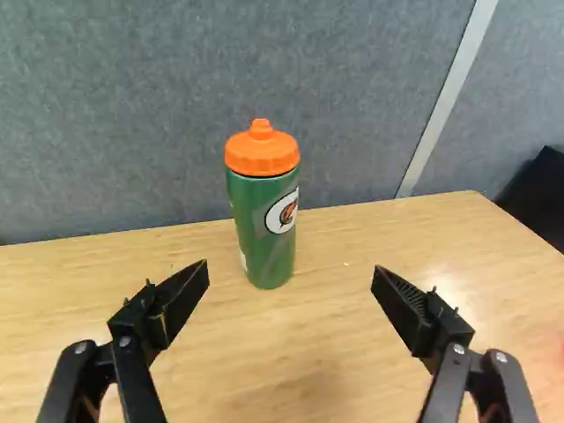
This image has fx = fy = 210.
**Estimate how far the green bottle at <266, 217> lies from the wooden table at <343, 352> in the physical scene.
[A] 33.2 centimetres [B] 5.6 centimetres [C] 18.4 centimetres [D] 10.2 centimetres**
[C]

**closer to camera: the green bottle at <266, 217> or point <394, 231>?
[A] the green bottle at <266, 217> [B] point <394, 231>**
[A]

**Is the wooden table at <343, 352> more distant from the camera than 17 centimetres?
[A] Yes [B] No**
[A]

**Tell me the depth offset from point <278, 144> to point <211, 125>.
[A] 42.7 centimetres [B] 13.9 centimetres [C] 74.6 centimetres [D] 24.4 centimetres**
[B]

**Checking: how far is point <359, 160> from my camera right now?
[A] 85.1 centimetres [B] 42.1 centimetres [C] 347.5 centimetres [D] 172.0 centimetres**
[B]

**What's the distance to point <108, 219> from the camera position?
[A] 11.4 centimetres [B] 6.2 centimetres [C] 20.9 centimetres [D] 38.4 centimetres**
[D]

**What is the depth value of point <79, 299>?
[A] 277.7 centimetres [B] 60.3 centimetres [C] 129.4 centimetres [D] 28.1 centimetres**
[D]

